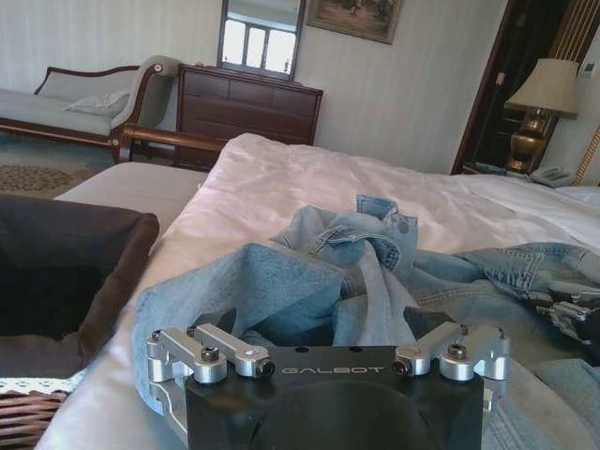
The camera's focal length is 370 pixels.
Q1. Which of point 141,36 and point 21,205 is at the front, depth-wise?
A. point 141,36
B. point 21,205
A1. B

Q2. how far between point 68,371 and point 186,213
A. 1.4 feet
B. 2.0 feet
A2. A

Q3. Is it more than 0.4 feet from the camera to point 68,371?
A. Yes
B. No
A3. A

Q4. If I'm looking through this camera, how far away is point 186,213?
A. 2.3 feet
B. 3.7 feet
A4. A

